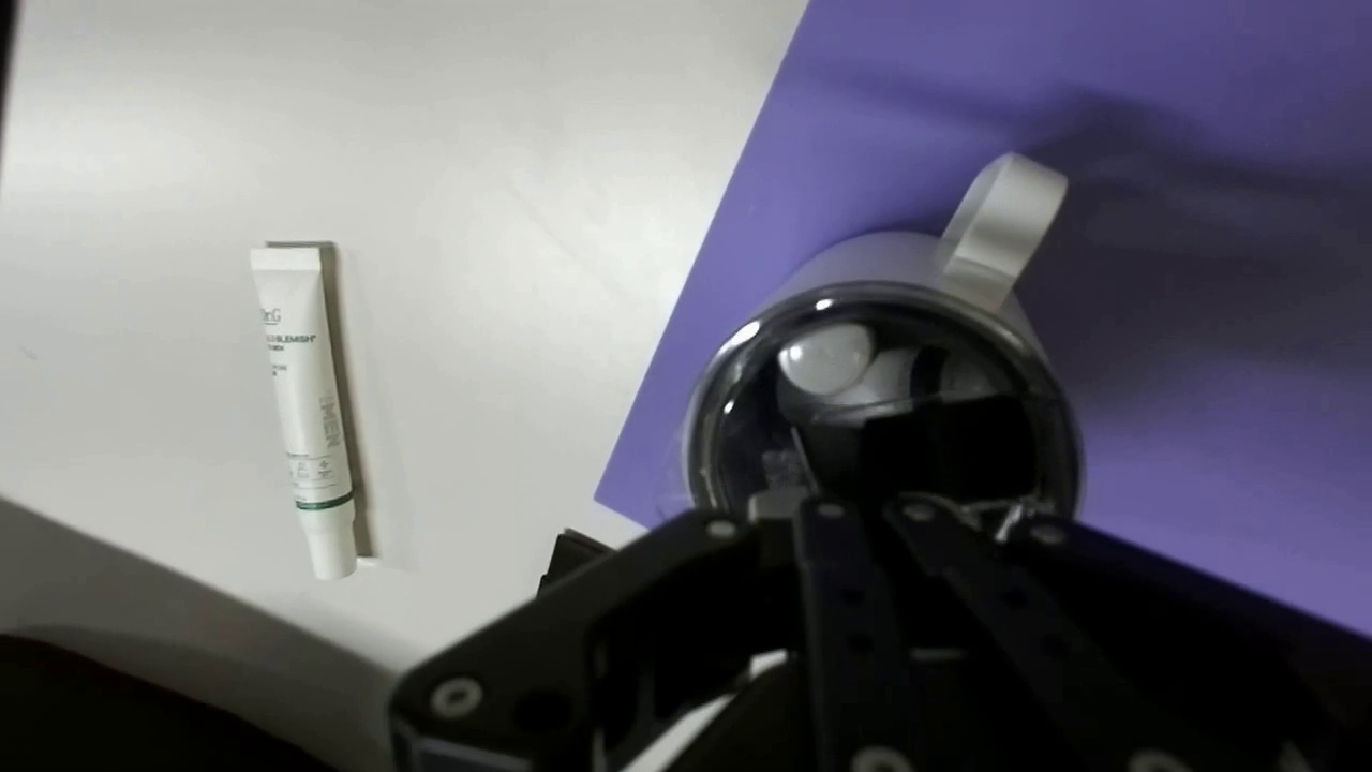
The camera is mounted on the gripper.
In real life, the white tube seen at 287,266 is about 14 cm long.
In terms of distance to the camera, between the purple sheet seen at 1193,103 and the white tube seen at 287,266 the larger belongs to the white tube.
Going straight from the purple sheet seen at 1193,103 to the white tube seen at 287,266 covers 32 cm.
